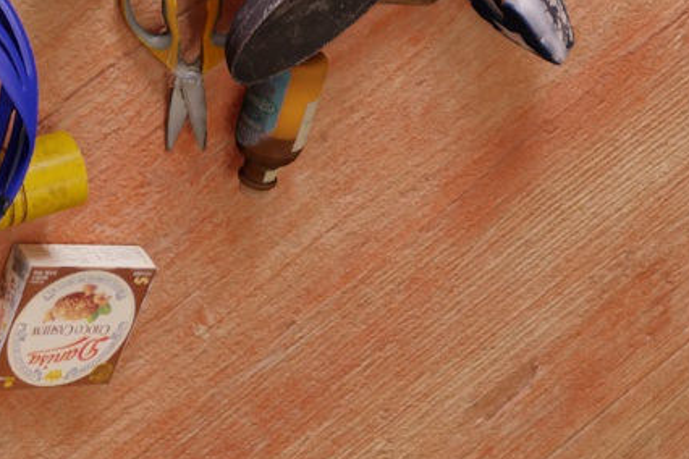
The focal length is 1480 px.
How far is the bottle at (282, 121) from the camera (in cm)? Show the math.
Opposite edges: (303, 62), (263, 192)
True size ≈ 12.9 cm
Size in the image = √((303 − 263)² + (192 − 62)²) = 136 px
Distance from the camera = focal length × true size / size in the image = 1480 × 12.9 / 136 = 140.4 cm
